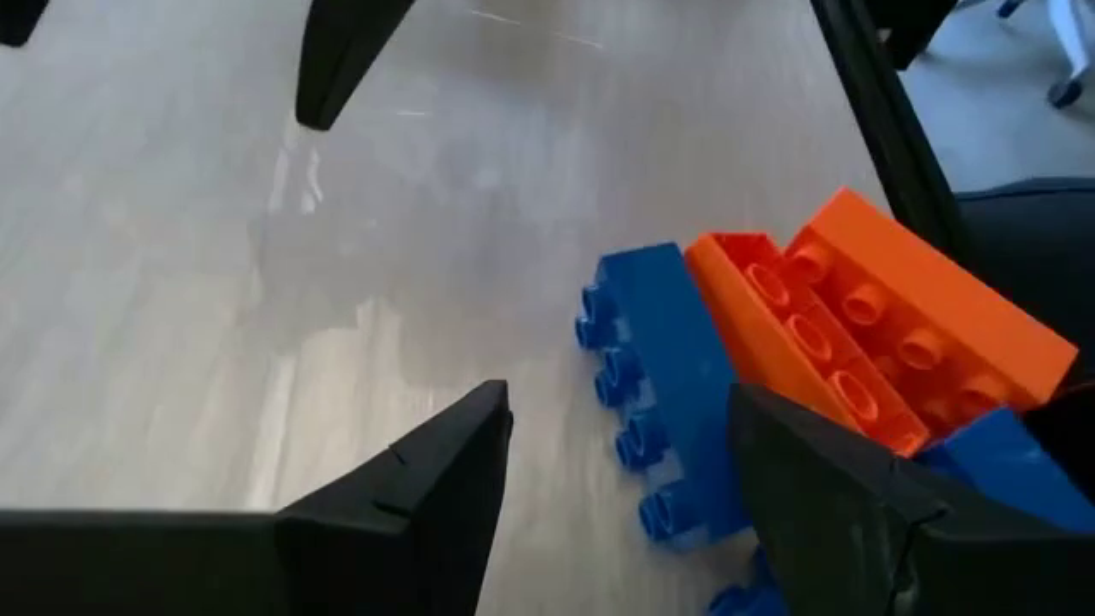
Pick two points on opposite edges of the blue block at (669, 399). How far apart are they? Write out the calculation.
Actual span: about 6.2 cm
Opposite edges: (620, 254), (717, 537)
Span in the image = sqrt((717 - 620)^2 + (537 - 254)^2) = 299 px
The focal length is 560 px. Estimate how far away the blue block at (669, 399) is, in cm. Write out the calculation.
Distance = focal length * actual span / span in the image = 560 * 6.2 / 299 = 11.6 cm
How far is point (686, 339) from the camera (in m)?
0.118
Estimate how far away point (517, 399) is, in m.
0.142
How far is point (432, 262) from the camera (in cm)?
16.0
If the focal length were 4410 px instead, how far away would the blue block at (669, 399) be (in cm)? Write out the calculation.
Distance = focal length * actual span / span in the image = 4410 * 6.2 / 299 = 91.4 cm
